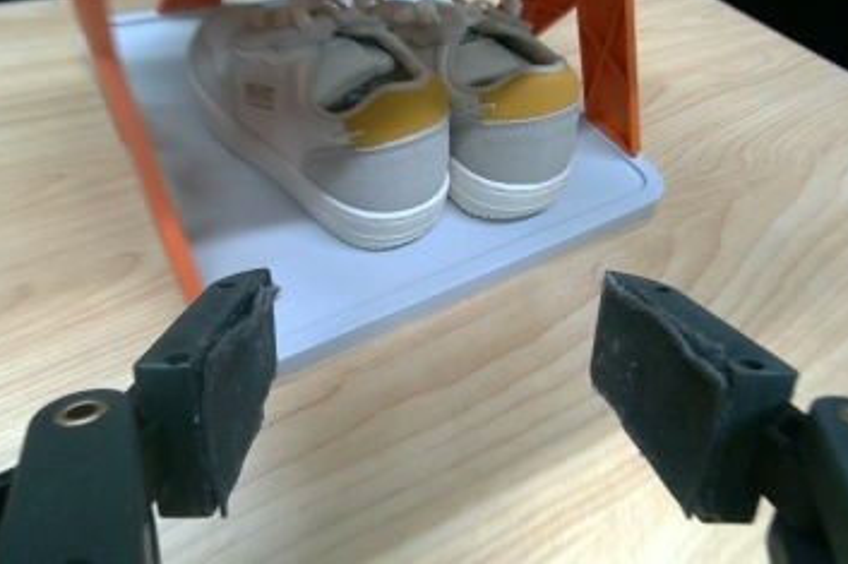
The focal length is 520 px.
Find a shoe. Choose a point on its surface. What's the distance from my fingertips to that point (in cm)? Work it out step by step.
Where the fingertips would meet: at (429, 311), depth ~ 11.4 cm
Shoe: at (323, 102), depth ~ 20.1 cm
Ahead = object depth - fingertip depth = 20.1 - 11.4 = 8.7 cm
Right of the fingertips ~ -3.3 cm
Down from the fingertips ~ -7.5 cm
Straight-line distance = sqrt(ahead**2 + right**2 + down**2) = sqrt(8.7**2 + (-3.3)**2 + (-7.5)**2) = 12.0 cm
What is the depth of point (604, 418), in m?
0.198
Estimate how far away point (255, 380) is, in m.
0.086
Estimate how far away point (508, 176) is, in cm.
22.9
